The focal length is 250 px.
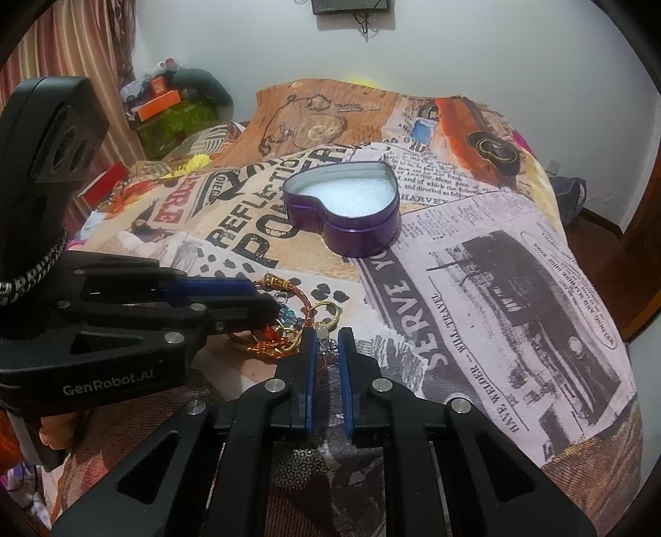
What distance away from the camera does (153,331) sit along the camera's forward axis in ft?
0.23

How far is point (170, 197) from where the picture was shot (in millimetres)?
292

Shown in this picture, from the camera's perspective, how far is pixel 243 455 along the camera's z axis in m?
0.05

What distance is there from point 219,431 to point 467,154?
61.0 cm

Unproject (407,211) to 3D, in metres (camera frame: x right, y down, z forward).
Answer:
(0.077, -0.055, 0.215)

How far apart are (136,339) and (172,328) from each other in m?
0.02

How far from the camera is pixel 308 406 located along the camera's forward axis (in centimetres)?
6.9

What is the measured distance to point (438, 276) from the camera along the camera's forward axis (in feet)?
0.51

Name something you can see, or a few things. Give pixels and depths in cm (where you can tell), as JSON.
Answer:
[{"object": "heart tin", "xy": [347, 210]}, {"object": "bed", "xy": [495, 269], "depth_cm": 15.2}, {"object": "tangled jewelry", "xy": [288, 326], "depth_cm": 14.3}]

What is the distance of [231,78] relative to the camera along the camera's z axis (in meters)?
1.23

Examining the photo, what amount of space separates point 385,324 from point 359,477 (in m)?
0.09

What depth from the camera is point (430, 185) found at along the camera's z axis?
0.776ft

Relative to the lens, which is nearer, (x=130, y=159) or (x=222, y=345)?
(x=222, y=345)

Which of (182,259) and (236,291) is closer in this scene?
(236,291)

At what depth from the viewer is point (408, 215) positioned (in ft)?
0.69

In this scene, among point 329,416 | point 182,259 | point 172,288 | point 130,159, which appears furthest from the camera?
point 130,159

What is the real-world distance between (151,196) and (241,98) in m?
1.49

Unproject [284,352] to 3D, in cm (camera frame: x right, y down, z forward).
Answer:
(-1.9, 3.9, 12.2)
